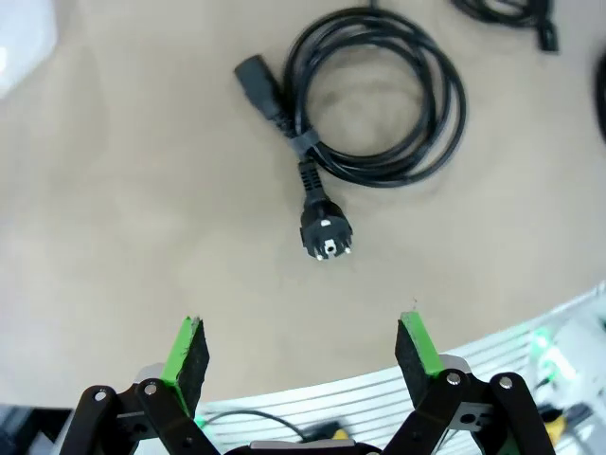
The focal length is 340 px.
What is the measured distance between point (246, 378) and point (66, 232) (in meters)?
0.216

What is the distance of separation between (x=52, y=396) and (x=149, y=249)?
10.68 inches

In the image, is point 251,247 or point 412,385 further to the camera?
point 251,247

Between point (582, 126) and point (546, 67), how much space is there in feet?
0.248

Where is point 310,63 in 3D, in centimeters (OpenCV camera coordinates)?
(0.6, -11.4, 21.1)

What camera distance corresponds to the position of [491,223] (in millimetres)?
277

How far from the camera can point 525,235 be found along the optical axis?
28.3 centimetres

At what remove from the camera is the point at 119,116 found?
0.231 metres

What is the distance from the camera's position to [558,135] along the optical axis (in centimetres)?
25.4

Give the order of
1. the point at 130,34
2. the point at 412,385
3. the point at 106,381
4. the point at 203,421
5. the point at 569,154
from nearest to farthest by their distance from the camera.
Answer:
the point at 412,385 → the point at 130,34 → the point at 569,154 → the point at 106,381 → the point at 203,421

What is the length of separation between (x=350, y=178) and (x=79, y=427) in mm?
216

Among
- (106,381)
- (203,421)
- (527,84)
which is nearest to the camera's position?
(527,84)

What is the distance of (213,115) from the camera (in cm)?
23.8

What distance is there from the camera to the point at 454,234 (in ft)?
0.912

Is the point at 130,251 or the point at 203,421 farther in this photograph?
the point at 203,421

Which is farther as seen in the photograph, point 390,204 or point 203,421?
point 203,421

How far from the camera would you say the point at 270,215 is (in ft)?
0.864

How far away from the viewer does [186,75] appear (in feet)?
0.744

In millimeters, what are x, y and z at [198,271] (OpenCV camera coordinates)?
(-85, 31, 274)

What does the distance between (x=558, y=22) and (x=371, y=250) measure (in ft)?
0.981

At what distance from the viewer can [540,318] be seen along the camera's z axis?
0.495 m

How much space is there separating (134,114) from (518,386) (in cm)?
28.2

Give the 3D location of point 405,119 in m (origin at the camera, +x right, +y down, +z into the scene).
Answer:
(0.080, -0.088, 0.247)
